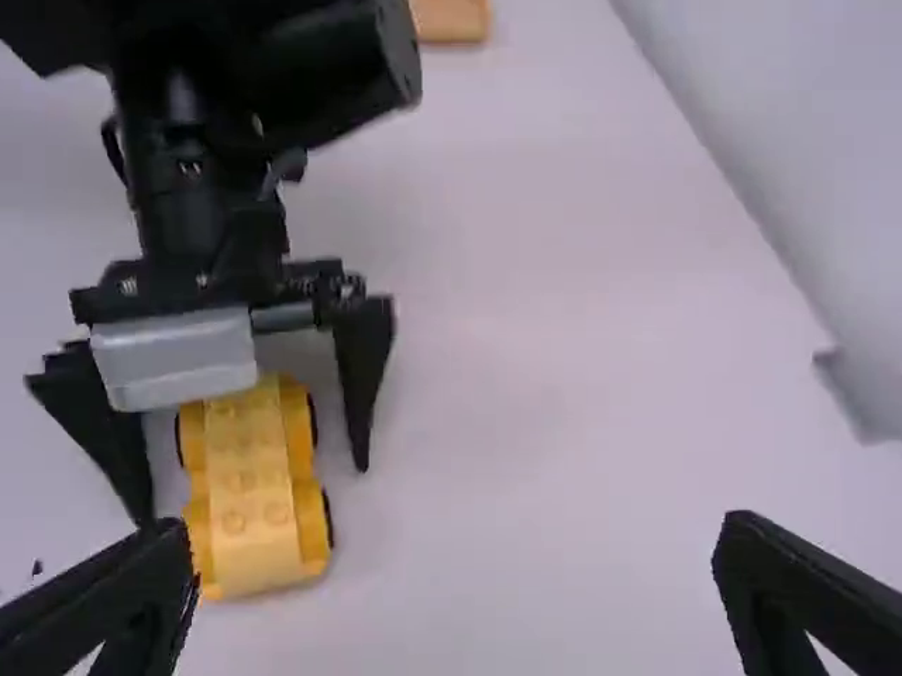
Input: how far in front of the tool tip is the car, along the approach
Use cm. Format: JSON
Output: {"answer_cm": 10.5}
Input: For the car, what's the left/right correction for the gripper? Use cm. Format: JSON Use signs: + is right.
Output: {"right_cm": -8.5}
